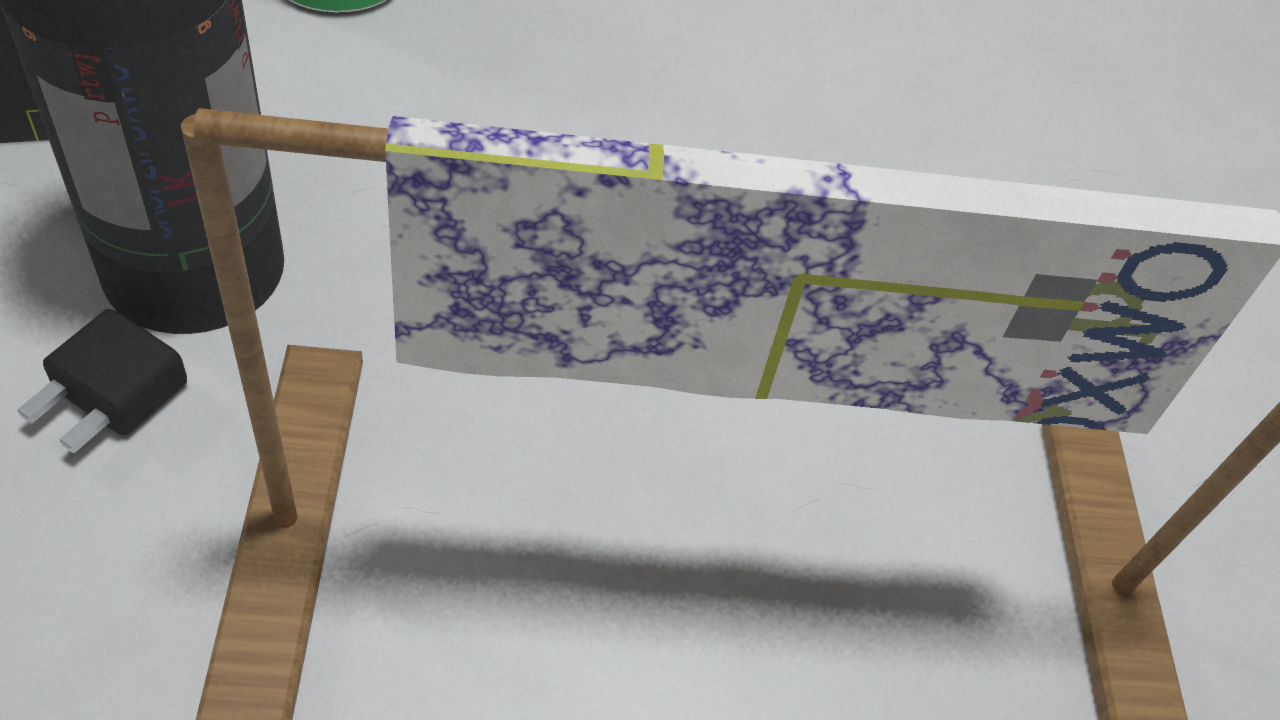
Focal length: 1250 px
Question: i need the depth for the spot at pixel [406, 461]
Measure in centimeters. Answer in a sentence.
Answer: From the viewpoint of this photo, the spot at pixel [406, 461] is 49.3 centimeters away.

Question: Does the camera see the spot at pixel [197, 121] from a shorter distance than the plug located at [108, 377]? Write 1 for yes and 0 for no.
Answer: 1

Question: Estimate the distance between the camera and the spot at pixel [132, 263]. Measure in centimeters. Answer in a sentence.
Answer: The spot at pixel [132, 263] is at a depth of 48.2 centimeters.

